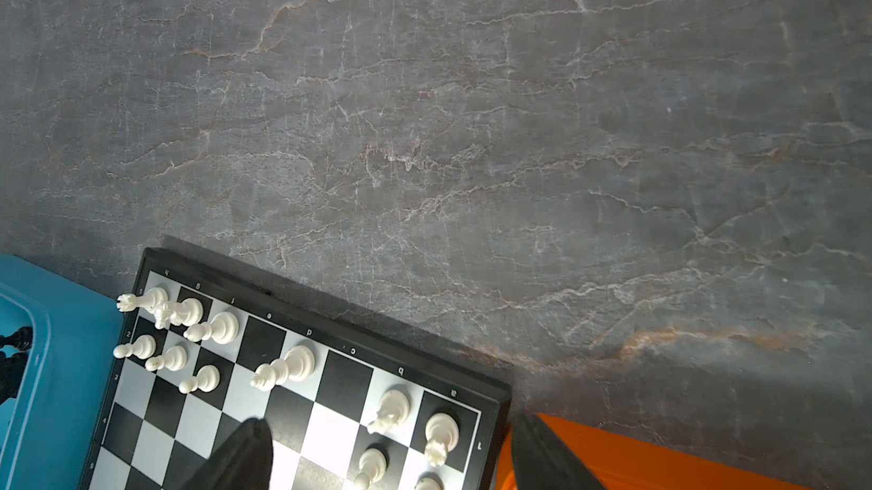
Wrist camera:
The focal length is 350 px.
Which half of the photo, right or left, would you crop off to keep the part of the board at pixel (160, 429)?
Right
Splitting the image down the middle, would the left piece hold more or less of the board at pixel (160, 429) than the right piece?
More
